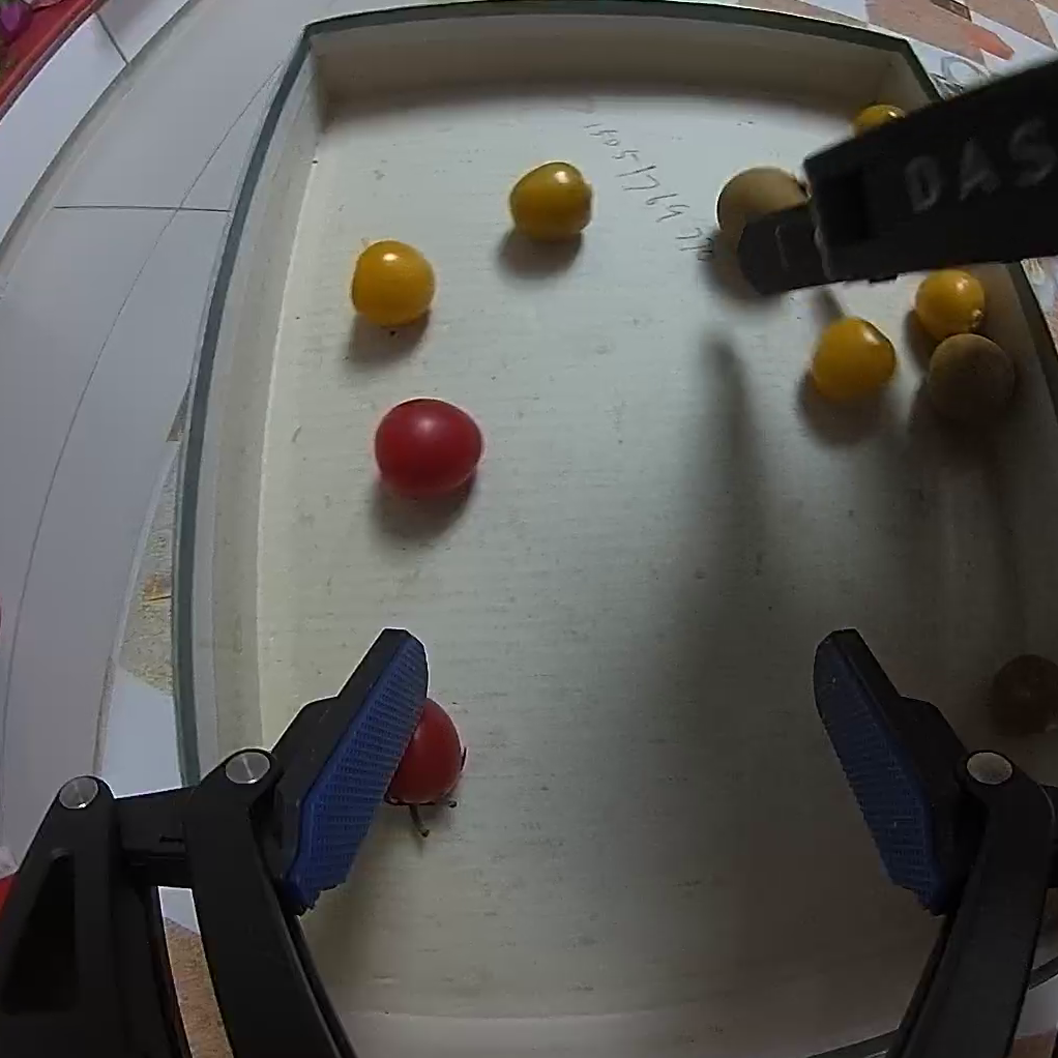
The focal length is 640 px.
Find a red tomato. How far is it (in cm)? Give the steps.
Location: (428, 446)
Endpoints: (428, 399), (428, 496)
Span in the image = 496 - 399 = 97 px
Actual span ≈ 2.1 cm
Depth = focal length * actual span / span in the image = 640 * 2.1 / 97 = 13.9 cm
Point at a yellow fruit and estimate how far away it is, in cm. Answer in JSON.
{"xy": [549, 199], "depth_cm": 15.2}
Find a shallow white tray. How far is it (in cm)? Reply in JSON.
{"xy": [652, 890], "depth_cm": 12.4}
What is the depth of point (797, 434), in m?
0.16
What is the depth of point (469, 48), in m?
0.17
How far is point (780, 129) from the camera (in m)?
0.19
